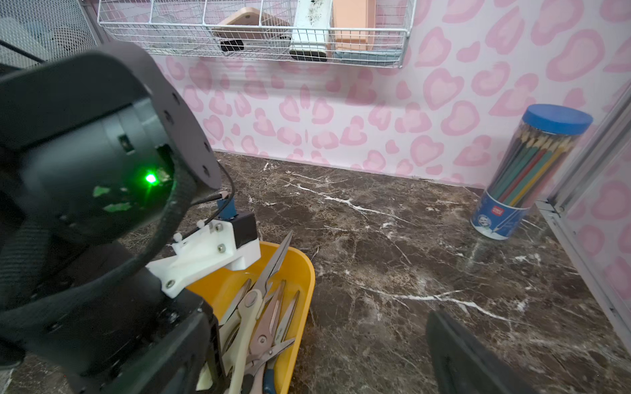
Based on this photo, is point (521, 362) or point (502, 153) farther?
point (502, 153)

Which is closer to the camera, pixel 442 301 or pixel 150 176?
pixel 150 176

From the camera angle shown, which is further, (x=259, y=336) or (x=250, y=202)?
(x=250, y=202)

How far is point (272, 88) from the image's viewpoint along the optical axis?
0.58m

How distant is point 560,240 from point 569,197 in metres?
0.15

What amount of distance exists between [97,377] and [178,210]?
0.11 metres

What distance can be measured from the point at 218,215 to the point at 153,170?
0.12 metres

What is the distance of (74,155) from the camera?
0.08m

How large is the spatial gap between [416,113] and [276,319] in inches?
18.90

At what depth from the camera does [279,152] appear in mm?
678

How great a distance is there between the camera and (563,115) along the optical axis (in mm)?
300

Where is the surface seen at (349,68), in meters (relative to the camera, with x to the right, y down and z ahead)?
(0.075, -0.266, 0.501)

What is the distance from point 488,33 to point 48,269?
1.982 ft

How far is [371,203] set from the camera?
49.2cm

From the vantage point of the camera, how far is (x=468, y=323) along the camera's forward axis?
1.001 ft

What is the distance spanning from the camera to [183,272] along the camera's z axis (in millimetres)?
159

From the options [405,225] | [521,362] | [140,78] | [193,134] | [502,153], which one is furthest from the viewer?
[502,153]

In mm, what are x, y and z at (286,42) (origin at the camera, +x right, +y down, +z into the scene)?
(-48, -236, 370)

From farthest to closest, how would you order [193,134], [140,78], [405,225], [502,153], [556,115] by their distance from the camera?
[502,153]
[405,225]
[556,115]
[193,134]
[140,78]

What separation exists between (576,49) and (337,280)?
1.771 ft

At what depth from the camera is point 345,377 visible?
0.26m

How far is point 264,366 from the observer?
259mm

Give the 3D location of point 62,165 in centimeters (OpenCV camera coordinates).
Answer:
(-8.9, -1.0, 7.8)
